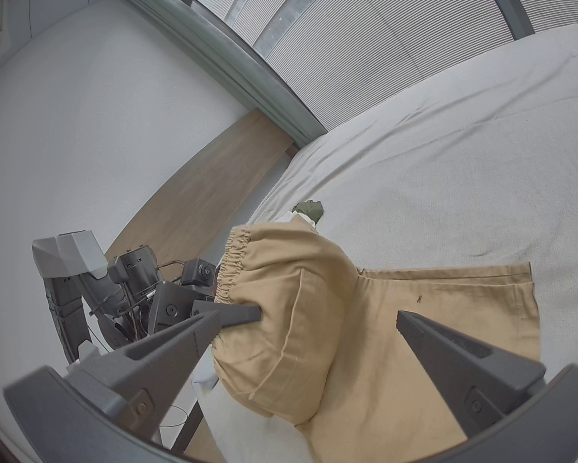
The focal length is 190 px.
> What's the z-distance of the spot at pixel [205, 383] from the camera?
About 378 millimetres.
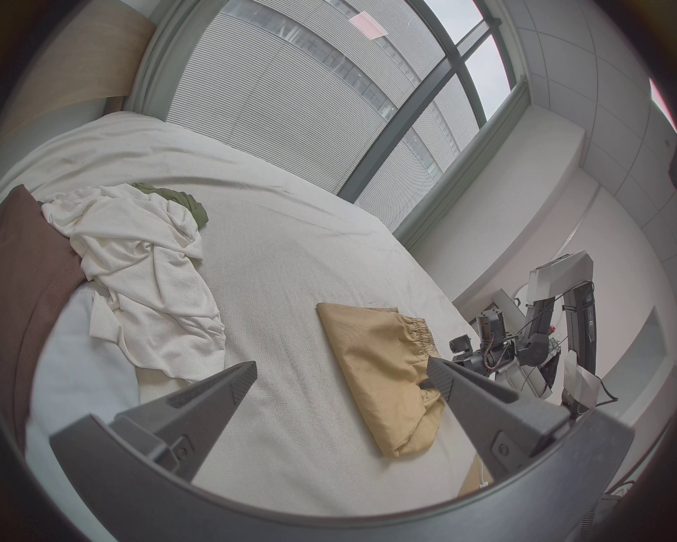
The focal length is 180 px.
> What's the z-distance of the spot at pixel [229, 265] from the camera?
About 265 millimetres.
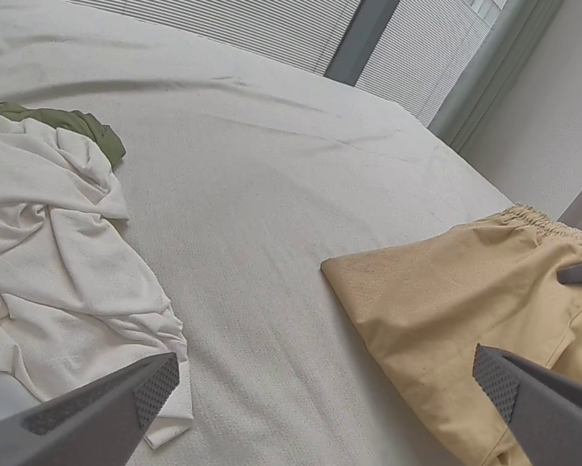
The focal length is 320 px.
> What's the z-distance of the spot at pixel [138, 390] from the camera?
About 76 millimetres.
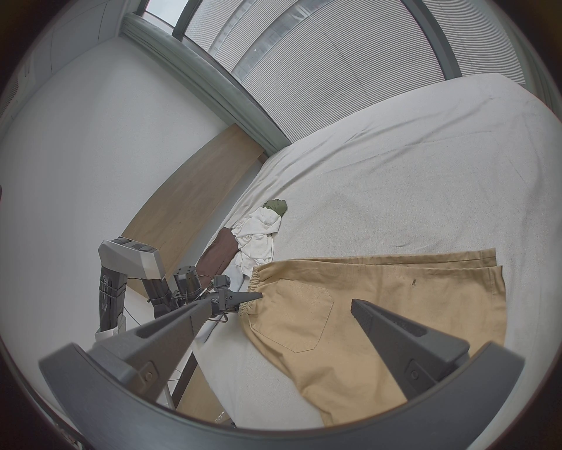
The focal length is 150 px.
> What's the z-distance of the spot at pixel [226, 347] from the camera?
About 318 millimetres.
